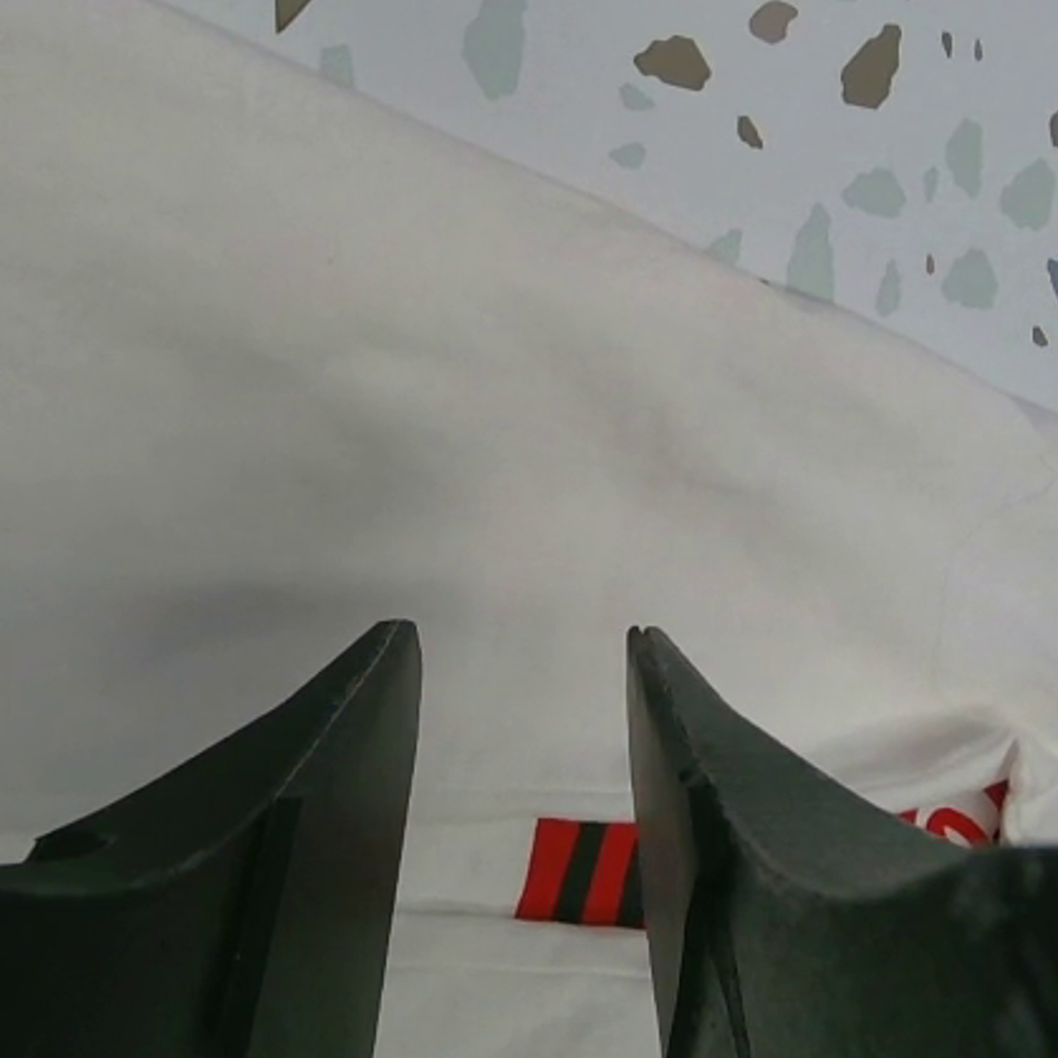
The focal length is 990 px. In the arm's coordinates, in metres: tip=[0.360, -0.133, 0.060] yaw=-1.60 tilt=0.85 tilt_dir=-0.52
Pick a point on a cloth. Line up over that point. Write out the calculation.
Cloth: pixel (172, 367)
Where the gripper would land: (406, 582)
Gap right in the image ≈ -0.042 m
Gap up in the image ≈ 0.041 m
Image right, in the arm's axes = (cos(yaw), sin(yaw)) = (cos(-1.60), sin(-1.60)) = (-0.029, -1.000)
Image up, in the arm's axes = (-sin(yaw), cos(yaw)) = (1.000, -0.029)
Move = gap right × image right + gap up × image up = -0.042 × (-0.029, -1.000) + 0.041 × (1.000, -0.029) = (0.042, 0.041) m
Goal = tip + move = (0.360, -0.133) + (0.042, 0.041) = (0.402, -0.092) m
Length of the move = √(0.042² + 0.041²) = 0.059 m
Already lined up (within 0.02 m)? 0.059 ≥ 0.02, so no
